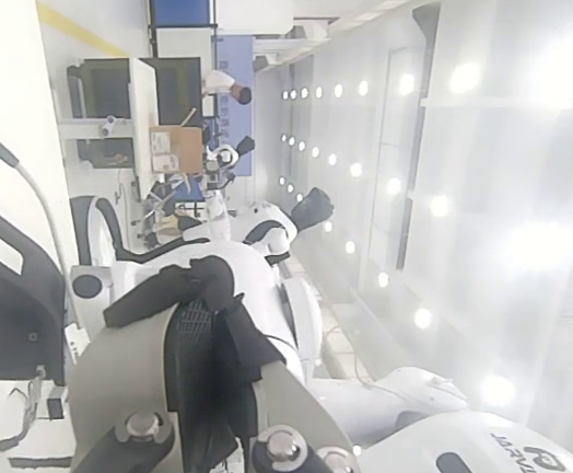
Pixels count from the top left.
[request] Which is the more distant of the surface at <267, 139> and the surface at <479, 147>? Answer in a sentence.
[reply] The surface at <267, 139> is the farther one.
[request] Estimate the true distance between the surface at <479, 147> and the surface at <335, 8>. Tell me briefly.
[reply] Best guess: 2.63 m.
[request] How much further away from here is the surface at <335, 8> than the surface at <479, 350>? Tell me briefly.
[reply] Looks like 1.37 m.
[request] Which sits further from the lens, the surface at <409, 72> or the surface at <33, 257>? Tell me briefly.
[reply] Looks like the surface at <409, 72>.
[request] What depth does the camera see the surface at <289, 452> at? Tell me briefly.
[reply] Looks like 0.08 m.
[request] The surface at <267, 139> from the surface at <479, 350>, distance? Answer in a sentence.
[reply] It comes to 3.82 m.
[request] Give me the direct distance from the surface at <33, 257> to the surface at <289, 452>. Tell me briefly.
[reply] About 0.18 m, straight-line.
